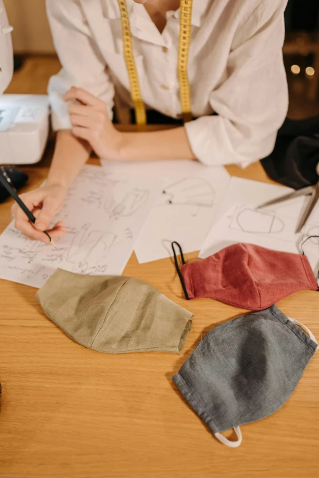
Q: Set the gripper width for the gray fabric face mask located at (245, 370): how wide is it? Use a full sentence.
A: Edge to edge, the gray fabric face mask located at (245, 370) spans 6.5 inches.
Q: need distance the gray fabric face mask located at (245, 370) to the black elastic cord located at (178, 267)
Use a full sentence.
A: The distance of the gray fabric face mask located at (245, 370) from the black elastic cord located at (178, 267) is about 7.1 inches.
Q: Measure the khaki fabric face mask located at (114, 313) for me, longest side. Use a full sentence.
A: End to end, the khaki fabric face mask located at (114, 313) spans about 7.9 inches.
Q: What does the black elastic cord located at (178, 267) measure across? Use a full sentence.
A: Edge to edge, the black elastic cord located at (178, 267) spans 0.6 inches.
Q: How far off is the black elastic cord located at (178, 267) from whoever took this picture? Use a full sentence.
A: The camera sees the black elastic cord located at (178, 267) at a depth of 31.4 inches.
